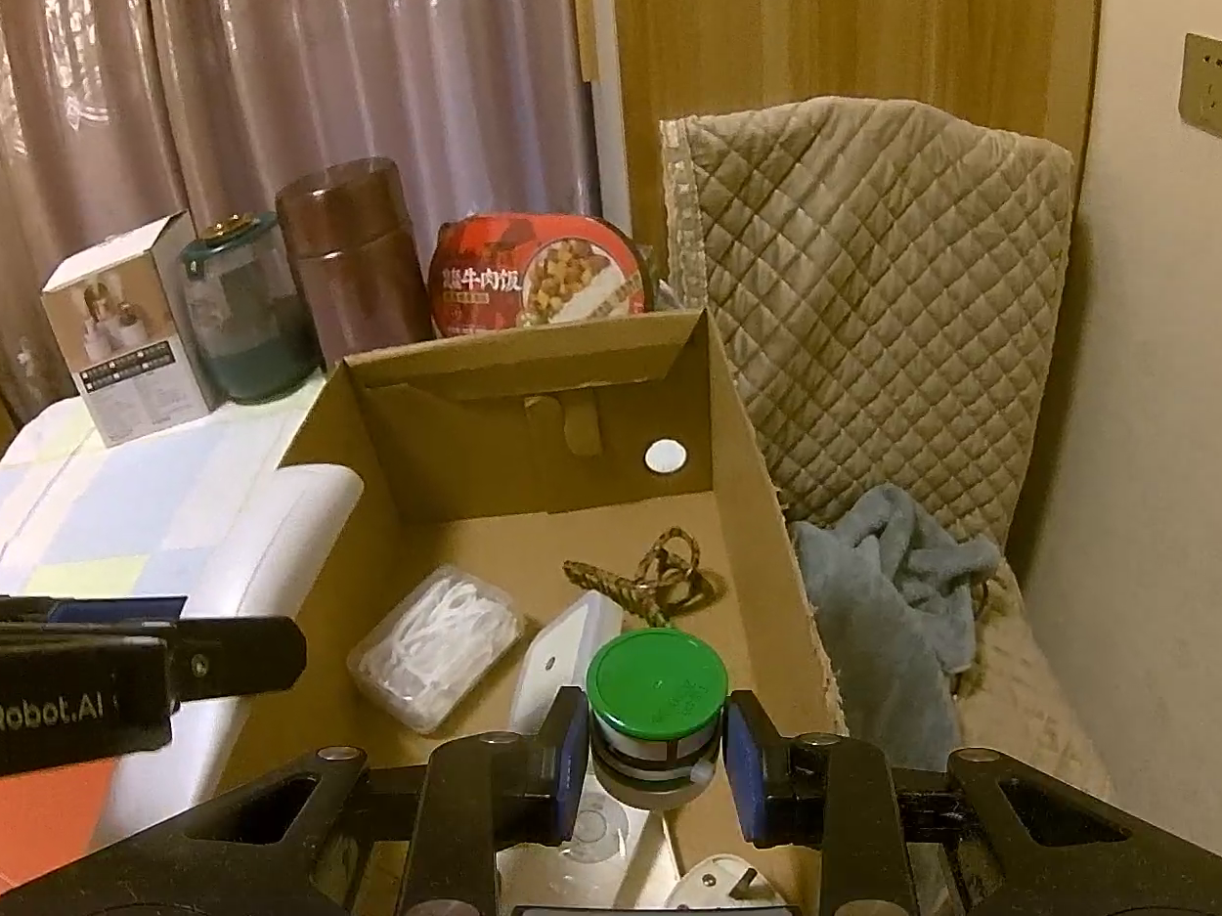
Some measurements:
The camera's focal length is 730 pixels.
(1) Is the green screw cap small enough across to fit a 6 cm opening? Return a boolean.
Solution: true
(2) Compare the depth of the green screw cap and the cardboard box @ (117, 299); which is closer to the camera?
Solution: the green screw cap
